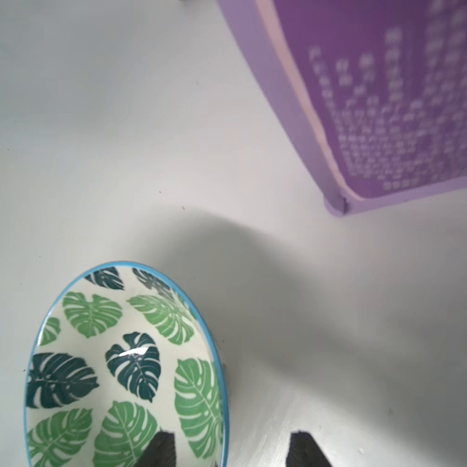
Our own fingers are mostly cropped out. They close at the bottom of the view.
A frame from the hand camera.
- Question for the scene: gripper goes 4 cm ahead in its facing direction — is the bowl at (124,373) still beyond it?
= Yes.
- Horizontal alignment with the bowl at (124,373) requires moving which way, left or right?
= left
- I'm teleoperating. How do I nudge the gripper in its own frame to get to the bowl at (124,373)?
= 6.5 cm to the left, then 4.9 cm down, then 8.1 cm forward.
